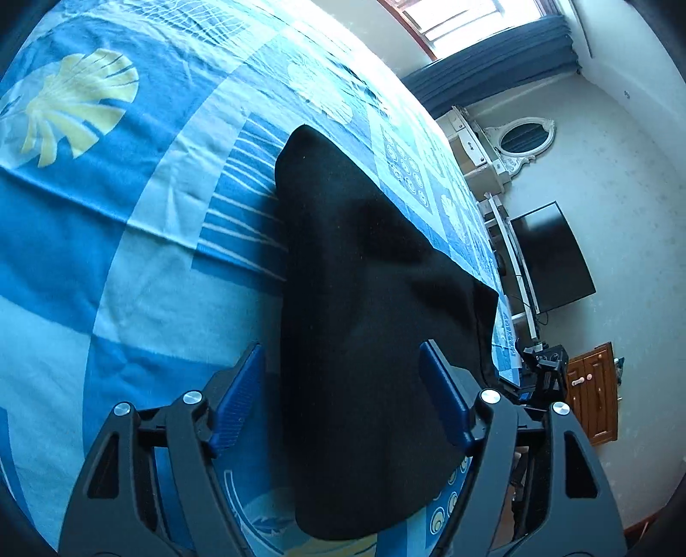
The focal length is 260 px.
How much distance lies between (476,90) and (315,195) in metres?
3.274

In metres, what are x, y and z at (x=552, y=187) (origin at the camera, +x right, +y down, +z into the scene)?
(1.989, -0.847, 1.812)

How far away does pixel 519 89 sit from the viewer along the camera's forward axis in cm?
205.0

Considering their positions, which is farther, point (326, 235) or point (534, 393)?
point (534, 393)

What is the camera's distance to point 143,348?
84mm

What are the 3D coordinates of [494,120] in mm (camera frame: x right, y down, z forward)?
(1844, -1885, 2385)

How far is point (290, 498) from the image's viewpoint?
101 mm

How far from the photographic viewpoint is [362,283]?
0.523 feet

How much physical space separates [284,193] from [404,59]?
3040mm

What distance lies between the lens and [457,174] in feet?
3.413

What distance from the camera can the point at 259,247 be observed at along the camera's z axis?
5.89 inches

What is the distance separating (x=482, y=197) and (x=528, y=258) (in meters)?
0.787

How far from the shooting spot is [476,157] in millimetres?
2028

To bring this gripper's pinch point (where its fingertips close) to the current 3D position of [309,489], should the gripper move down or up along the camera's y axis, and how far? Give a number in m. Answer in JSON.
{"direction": "down", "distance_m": 0.071}

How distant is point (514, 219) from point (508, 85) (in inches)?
71.47

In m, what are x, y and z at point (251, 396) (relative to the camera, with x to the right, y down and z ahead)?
(-0.036, 0.048, 0.094)

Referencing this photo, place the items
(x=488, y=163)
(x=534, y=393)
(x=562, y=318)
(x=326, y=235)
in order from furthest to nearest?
1. (x=488, y=163)
2. (x=562, y=318)
3. (x=534, y=393)
4. (x=326, y=235)

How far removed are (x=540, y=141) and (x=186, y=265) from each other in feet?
10.406

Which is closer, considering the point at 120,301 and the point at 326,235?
the point at 120,301

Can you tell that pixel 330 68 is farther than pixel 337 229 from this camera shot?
Yes

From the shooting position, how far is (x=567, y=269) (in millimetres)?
1407

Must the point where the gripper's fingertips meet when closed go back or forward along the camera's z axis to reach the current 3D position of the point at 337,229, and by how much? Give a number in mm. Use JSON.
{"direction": "forward", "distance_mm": 24}

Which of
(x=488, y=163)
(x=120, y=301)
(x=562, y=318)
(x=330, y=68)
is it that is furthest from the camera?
(x=488, y=163)

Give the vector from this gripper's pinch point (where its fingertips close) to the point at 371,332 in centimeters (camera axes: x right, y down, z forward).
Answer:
(1.8, -0.2, 2.1)

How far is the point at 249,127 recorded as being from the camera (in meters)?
0.176

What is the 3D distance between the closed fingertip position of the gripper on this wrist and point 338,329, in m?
0.009

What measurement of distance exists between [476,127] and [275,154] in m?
3.135
